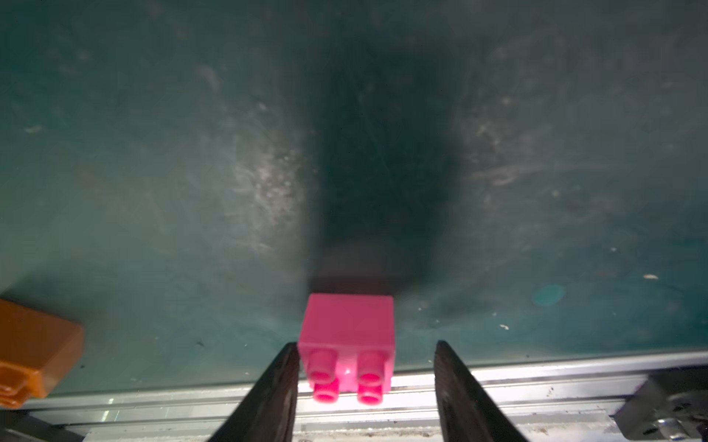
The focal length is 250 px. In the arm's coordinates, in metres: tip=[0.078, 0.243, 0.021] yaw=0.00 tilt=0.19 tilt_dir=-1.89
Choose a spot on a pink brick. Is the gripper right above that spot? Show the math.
Pink brick: pixel (347, 328)
Where the gripper would land: (361, 358)
Error right in the picture ≈ -0.004 m
Error up in the picture ≈ 0.019 m
Picture right, in the arm's axes = (cos(yaw), sin(yaw)) = (cos(0.00), sin(0.00)) = (1.000, 0.000)
Picture up, in the arm's axes = (-sin(yaw), cos(yaw)) = (0.000, 1.000)
Move = error right × picture right + error up × picture up = -0.004 × (1.000, 0.000) + 0.019 × (0.000, 1.000) = (-0.004, 0.019) m
Target = tip + move = (0.078, 0.243) + (-0.004, 0.019) = (0.074, 0.262) m
Distance to move = √((-0.004)² + 0.019²) = 0.019 m
Lined up (within 0.02 m)? 0.019 < 0.02, so yes
